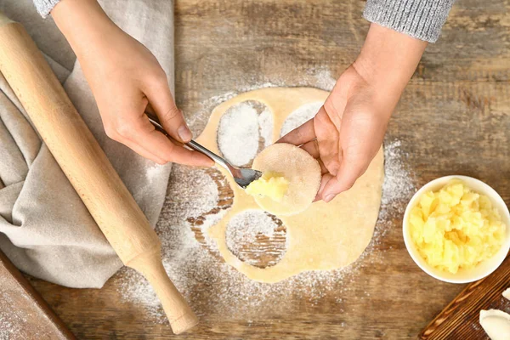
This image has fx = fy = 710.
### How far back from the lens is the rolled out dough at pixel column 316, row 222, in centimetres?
90.7 cm.

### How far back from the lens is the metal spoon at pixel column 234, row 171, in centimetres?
83.9 cm.

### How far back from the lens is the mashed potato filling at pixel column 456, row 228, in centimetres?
84.6 cm.

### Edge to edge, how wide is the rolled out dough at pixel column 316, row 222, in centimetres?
23.7 cm.

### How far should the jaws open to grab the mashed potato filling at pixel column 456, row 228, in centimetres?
11.5 cm.

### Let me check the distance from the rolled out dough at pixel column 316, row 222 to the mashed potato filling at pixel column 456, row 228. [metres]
0.171 m.

